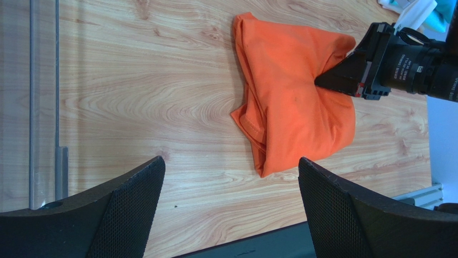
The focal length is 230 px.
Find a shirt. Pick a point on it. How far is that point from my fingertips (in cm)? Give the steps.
Where the fingertips would meet: pixel (231, 161), depth ≈ 14.9 cm
Shirt: pixel (296, 91), depth ≈ 33.9 cm
Ahead = object depth - fingertip depth = 33.9 - 14.9 = 19.0 cm
Right of the fingertips ≈ 9.4 cm
Down from the fingertips ≈ -7.7 cm
Total distance = √(ahead² + right² + down²) = √(19.0² + 9.4² + (-7.7)²) = 22.6 cm
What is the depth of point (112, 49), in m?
0.24
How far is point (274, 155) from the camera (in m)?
0.31
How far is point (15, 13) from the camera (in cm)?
20.3
